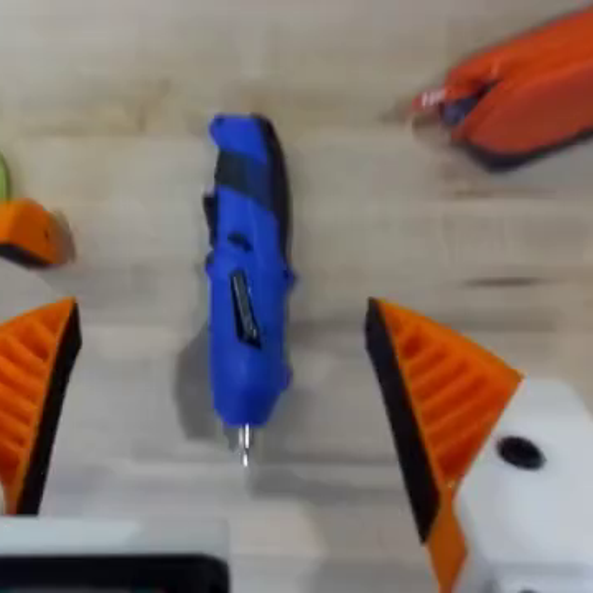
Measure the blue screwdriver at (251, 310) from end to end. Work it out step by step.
True span ≈ 19.8 cm
Edge pixels: (243, 115), (256, 429)
Span in the image = sqrt((256 - 243)^2 + (429 - 115)^2) = 314 px
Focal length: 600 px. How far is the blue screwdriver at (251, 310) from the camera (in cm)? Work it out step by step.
Distance = focal length * true span / span in the image = 600 * 19.8 / 314 = 37.8 cm
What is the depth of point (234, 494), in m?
0.39
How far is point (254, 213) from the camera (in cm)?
37.4
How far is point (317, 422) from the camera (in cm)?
39.2
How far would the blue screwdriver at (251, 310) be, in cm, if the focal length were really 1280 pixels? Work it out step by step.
Distance = focal length * true span / span in the image = 1280 * 19.8 / 314 = 80.7 cm
